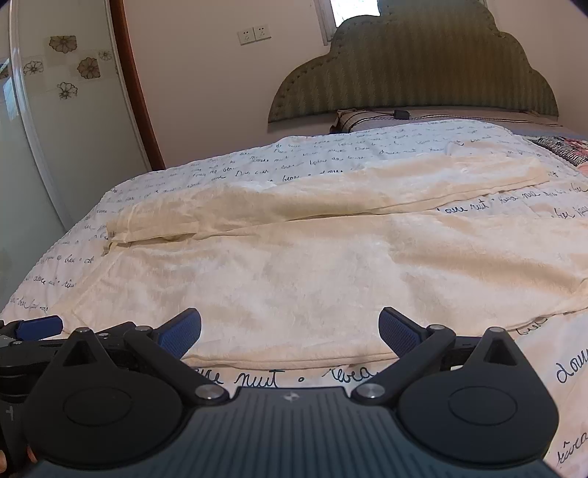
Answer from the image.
Input: I need to know if the surface at x=360, y=408 is closer than 4 centimeters to the camera. Yes or no?
Output: No.
Input: In terms of depth, which comes first from the camera: the surface at x=79, y=264 or the surface at x=295, y=15?
Output: The surface at x=79, y=264.
Input: Length of the straight line joining the surface at x=408, y=219 and the surface at x=79, y=264? Roughly is fine.
Output: Roughly 53 centimeters.
Input: farther from camera: the surface at x=408, y=219 or the surface at x=311, y=134?
Output: The surface at x=311, y=134.
